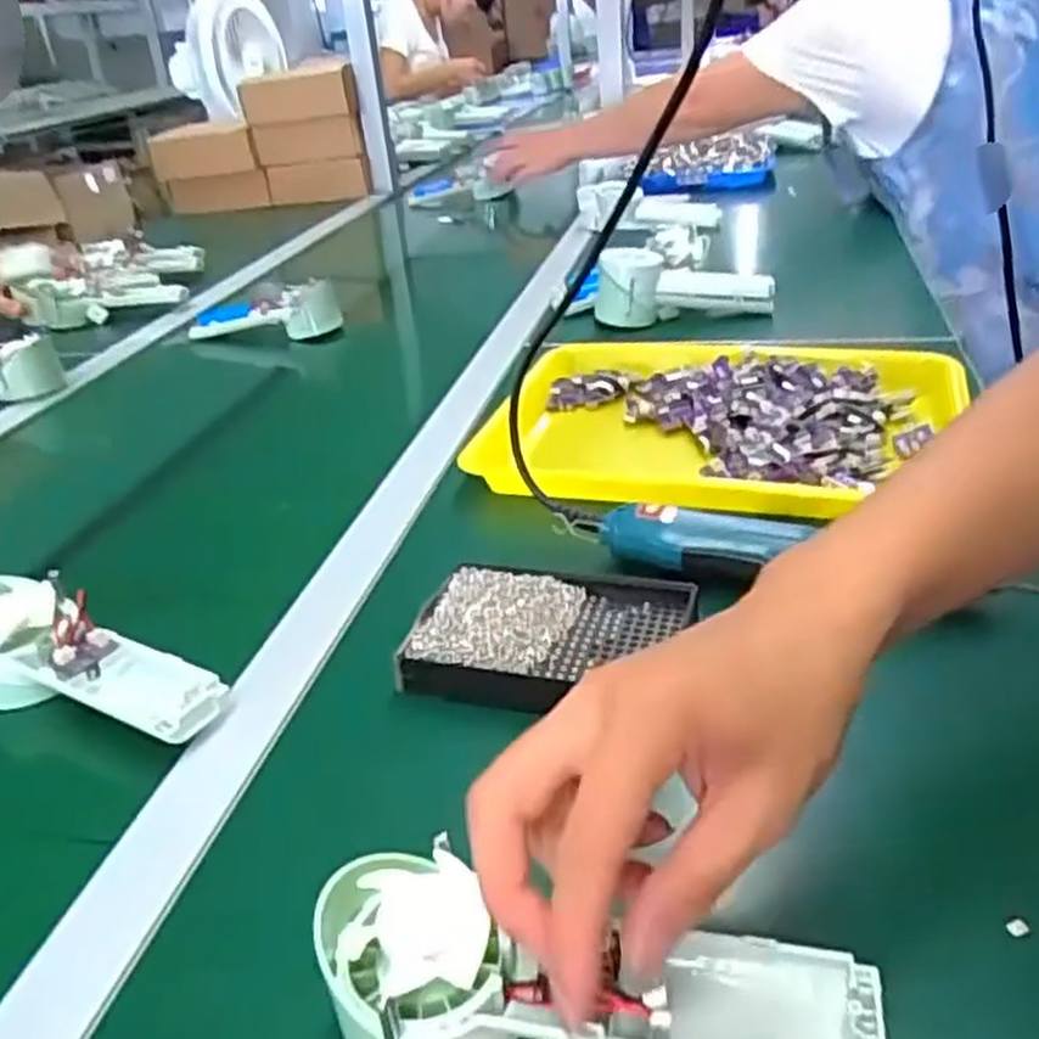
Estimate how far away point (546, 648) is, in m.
0.47
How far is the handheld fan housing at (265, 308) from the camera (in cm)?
103.9
